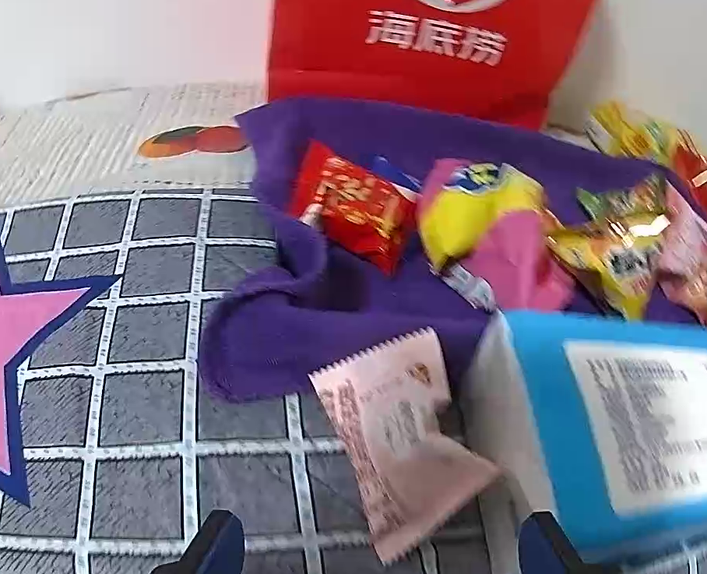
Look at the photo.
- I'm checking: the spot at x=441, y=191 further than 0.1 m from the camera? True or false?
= True.
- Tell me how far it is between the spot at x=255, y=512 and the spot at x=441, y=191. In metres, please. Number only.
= 0.170
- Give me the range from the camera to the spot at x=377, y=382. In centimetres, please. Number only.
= 16.3
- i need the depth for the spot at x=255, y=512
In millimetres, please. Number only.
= 154
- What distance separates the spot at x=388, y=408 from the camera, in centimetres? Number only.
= 15.8
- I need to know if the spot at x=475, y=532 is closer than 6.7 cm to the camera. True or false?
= False.
